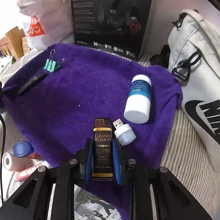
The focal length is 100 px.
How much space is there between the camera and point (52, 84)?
18.7 cm

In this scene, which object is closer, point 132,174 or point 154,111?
point 132,174

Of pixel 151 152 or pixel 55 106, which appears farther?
pixel 55 106

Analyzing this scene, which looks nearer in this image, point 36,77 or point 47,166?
point 47,166

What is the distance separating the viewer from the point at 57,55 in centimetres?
23.0

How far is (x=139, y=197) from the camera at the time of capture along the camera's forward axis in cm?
4.3

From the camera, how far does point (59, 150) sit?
12.5cm

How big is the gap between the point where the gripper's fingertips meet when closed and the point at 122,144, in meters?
0.024

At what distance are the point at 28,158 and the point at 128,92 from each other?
0.650ft

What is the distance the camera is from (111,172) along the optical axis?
105mm

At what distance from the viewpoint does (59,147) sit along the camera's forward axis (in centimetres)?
12.8

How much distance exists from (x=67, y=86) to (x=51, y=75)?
6.4 cm

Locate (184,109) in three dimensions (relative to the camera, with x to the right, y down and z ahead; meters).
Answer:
(0.145, -0.003, 0.164)

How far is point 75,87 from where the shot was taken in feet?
0.602

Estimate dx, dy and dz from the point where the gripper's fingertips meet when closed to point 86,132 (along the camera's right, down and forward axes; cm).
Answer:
(-2.5, -1.1, 1.6)

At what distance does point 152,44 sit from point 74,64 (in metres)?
0.246

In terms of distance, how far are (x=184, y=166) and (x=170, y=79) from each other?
0.155m

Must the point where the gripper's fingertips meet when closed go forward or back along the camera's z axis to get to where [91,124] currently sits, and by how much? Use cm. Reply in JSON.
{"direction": "forward", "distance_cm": 2.3}

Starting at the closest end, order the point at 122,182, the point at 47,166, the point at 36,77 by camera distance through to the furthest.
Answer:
1. the point at 122,182
2. the point at 47,166
3. the point at 36,77

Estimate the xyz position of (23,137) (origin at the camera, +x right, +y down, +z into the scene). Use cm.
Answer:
(-14.9, 4.6, 13.1)

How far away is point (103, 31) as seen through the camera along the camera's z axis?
0.215m

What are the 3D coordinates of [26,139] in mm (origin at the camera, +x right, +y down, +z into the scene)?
(-142, 49, 129)

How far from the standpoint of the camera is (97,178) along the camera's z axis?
0.336 feet

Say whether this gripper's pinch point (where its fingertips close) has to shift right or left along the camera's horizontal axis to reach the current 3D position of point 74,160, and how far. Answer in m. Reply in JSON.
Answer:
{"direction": "left", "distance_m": 0.021}

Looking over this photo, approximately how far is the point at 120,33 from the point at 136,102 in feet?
0.623

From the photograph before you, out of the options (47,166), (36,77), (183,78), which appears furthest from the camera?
(36,77)

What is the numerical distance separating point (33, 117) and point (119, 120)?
0.485 ft
